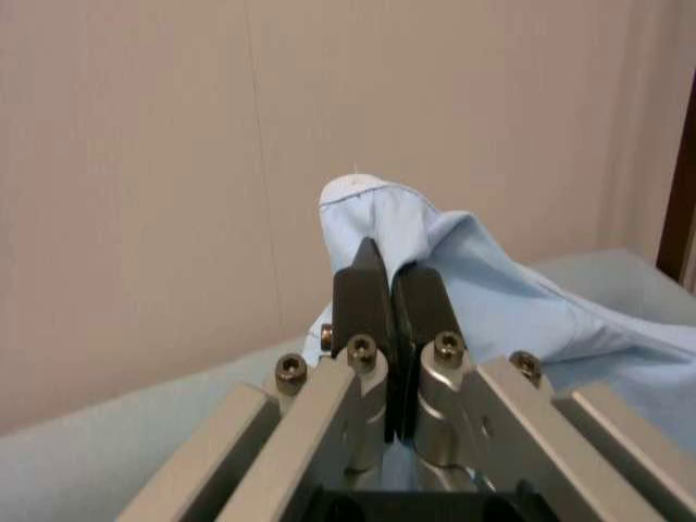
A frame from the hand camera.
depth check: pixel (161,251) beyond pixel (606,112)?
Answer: Nope.
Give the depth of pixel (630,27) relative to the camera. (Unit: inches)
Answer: 25 in.
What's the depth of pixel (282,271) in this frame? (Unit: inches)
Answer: 21 in.
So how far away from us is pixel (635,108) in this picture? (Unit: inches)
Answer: 26 in.
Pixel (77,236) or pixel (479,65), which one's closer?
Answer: Pixel (77,236).
